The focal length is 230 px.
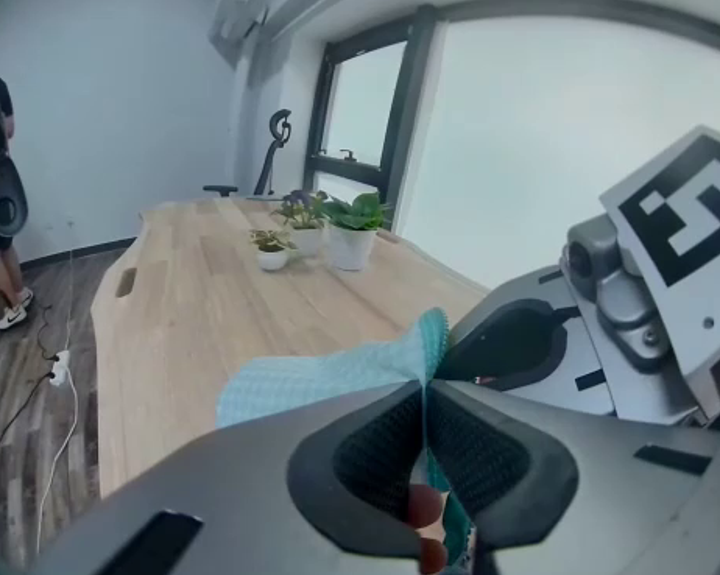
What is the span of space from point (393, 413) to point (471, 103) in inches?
44.48

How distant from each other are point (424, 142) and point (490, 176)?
390 millimetres

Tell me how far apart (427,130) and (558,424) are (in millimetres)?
1218

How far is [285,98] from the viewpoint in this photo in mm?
1364

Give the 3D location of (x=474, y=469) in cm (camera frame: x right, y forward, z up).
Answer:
(3.9, 7.0, -7.1)

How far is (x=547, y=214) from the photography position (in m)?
0.634

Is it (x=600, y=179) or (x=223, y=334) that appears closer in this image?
(x=223, y=334)

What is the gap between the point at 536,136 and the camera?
582mm

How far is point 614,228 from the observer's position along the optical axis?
0.060 meters

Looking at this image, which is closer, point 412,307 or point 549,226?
point 412,307

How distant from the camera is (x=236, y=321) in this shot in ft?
1.125

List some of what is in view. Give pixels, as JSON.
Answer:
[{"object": "teal fabric", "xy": [324, 374]}]

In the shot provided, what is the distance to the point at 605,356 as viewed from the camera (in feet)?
0.197

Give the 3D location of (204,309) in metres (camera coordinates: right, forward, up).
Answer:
(-0.245, 0.357, -0.036)

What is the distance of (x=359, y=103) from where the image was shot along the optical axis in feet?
4.077

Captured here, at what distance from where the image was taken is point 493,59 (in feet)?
1.955

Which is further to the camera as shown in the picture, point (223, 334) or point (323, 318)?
point (323, 318)

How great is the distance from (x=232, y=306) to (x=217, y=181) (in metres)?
2.356
